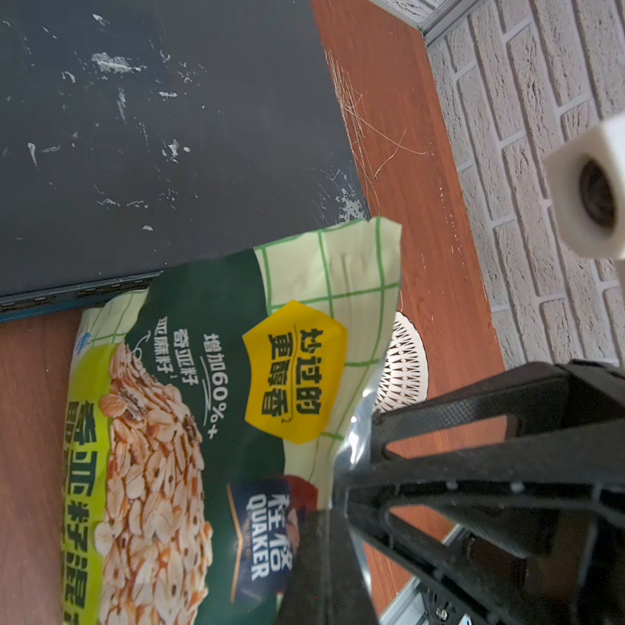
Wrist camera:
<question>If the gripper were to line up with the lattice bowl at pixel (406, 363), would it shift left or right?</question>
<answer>right</answer>
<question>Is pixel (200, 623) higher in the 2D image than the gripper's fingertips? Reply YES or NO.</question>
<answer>NO</answer>
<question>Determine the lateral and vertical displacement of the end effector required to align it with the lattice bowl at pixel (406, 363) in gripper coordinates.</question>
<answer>right by 85 mm; down by 121 mm</answer>
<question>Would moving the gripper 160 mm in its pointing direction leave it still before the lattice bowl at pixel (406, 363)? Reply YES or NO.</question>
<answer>YES</answer>
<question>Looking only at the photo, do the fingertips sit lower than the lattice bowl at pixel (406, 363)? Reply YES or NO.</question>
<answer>YES</answer>
